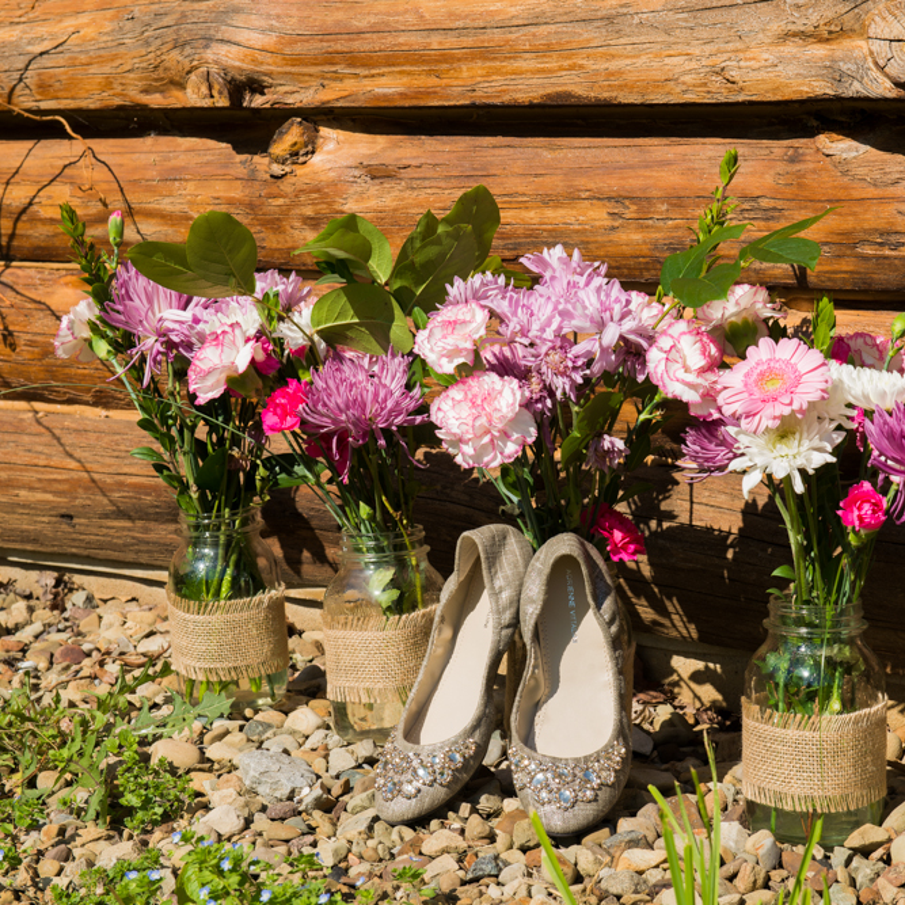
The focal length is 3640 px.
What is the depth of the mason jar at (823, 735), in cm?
245.5
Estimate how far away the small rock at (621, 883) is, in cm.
243.0
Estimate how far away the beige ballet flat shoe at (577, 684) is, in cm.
250.8
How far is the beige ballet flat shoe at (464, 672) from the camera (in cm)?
252.5
